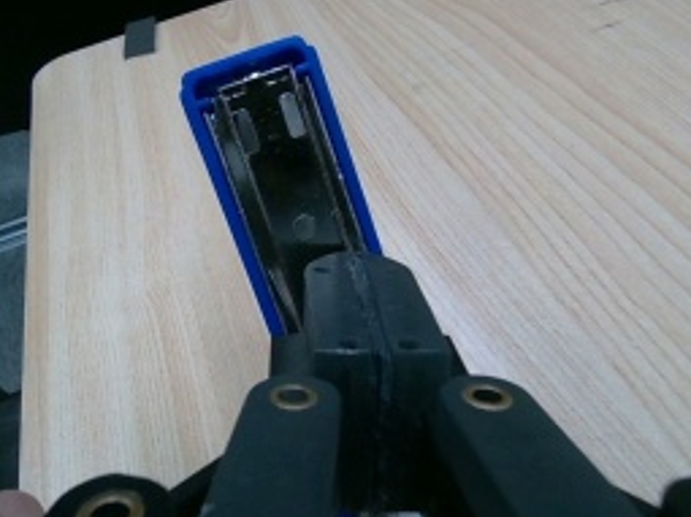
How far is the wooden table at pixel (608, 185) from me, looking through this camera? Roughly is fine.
Approx. 23 centimeters.
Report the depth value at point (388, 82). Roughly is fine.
Approx. 30 centimeters.
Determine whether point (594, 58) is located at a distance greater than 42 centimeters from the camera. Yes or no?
No.
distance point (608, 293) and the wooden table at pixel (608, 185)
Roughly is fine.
Approx. 5 centimeters.
